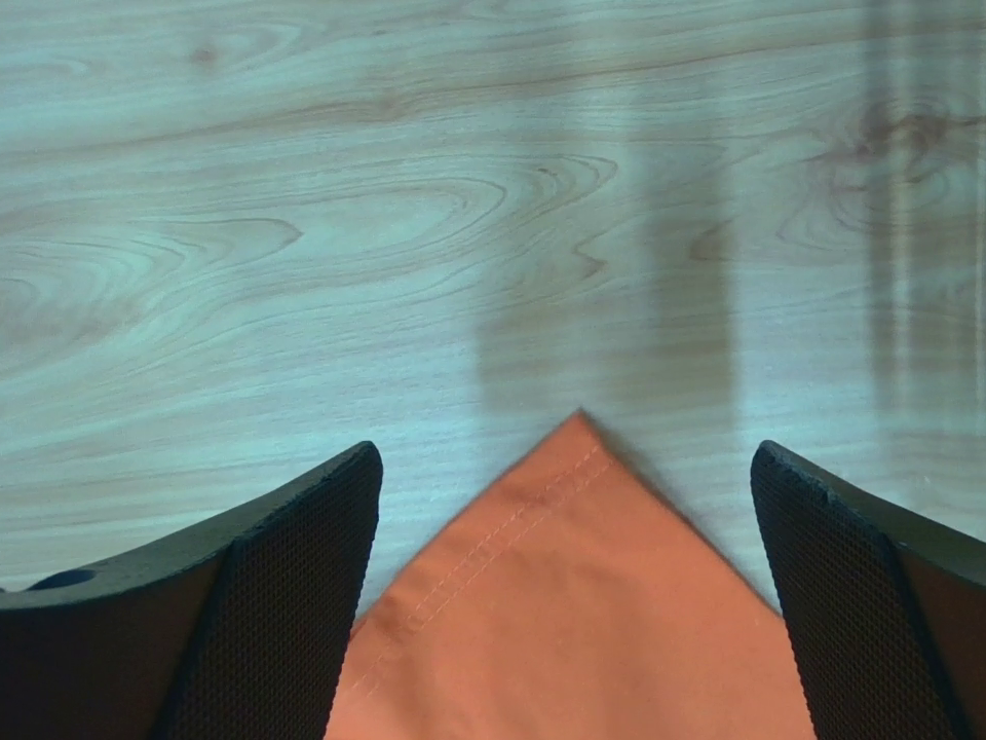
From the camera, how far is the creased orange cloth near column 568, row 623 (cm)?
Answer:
Looks like 21.5 centimeters.
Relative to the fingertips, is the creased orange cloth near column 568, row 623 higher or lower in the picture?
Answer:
The creased orange cloth near column 568, row 623 is lower in the picture.
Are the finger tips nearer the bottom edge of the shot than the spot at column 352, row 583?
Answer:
No.
